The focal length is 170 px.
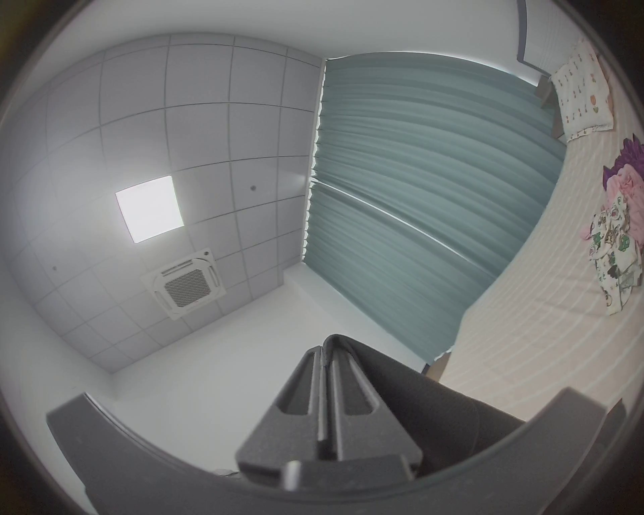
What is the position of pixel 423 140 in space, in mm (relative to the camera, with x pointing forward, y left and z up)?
(1261, -934, 1073)

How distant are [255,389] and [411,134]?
350.5cm

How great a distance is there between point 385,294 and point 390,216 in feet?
3.528

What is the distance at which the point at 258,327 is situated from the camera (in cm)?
266.9

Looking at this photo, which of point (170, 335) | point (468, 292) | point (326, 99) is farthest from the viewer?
point (170, 335)

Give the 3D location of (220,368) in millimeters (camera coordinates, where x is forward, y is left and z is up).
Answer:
(2069, 1492, -1624)

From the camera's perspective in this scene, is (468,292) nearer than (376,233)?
Yes

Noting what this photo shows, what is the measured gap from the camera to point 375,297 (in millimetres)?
2455

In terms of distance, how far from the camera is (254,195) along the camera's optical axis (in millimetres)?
2030

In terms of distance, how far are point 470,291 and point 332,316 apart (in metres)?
1.920

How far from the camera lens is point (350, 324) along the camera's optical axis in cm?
256.8

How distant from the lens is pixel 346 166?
197.1 cm

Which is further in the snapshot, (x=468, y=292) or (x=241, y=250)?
(x=241, y=250)

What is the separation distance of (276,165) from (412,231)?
5.894ft

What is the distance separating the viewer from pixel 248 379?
203.6 cm

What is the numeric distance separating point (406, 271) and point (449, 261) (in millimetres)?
529

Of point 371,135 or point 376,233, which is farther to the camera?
point 376,233

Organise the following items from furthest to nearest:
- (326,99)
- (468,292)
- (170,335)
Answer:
(170,335)
(326,99)
(468,292)

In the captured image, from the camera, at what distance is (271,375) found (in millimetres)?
2132

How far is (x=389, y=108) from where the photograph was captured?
1.320 meters

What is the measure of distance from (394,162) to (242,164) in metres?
1.640

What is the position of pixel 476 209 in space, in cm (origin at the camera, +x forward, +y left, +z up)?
(117.5, -134.7, 42.5)

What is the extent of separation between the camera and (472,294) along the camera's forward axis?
1.419 m
